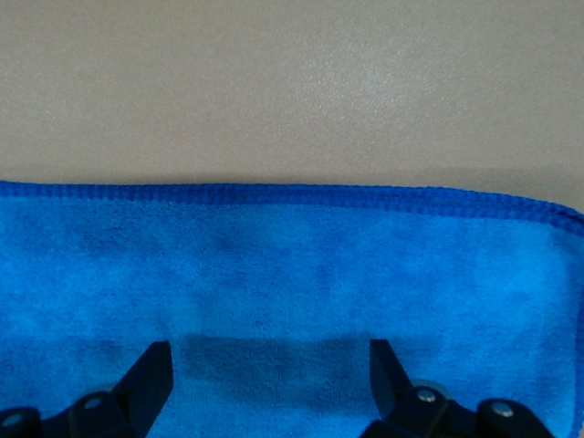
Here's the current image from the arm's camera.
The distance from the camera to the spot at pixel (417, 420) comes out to 9.4cm.
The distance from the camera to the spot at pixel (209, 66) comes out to 13.2cm.
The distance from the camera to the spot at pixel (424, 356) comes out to 14.8cm.
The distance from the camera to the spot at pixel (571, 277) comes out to 14.1cm.
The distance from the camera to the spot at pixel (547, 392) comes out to 14.5cm.
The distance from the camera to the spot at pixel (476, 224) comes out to 14.0cm.
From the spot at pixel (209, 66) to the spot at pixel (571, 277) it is 16.5cm.
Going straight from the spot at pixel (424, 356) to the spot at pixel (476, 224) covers 5.9cm.
